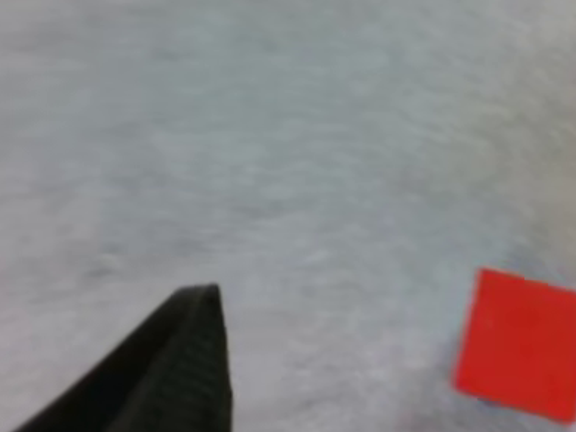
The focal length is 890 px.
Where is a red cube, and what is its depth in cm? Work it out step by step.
Pixel: (525, 345)
Opposite edges: (513, 407), (542, 282)
Apparent size = √((542 − 513)² + (407 − 282)²) = 128 px
Actual size ≈ 4.0 cm
Depth = focal length × actual size ÷ apparent size = 890 × 4.0 ÷ 128 = 27.8 cm
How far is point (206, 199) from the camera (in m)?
0.393
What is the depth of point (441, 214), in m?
0.377
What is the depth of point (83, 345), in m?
0.381
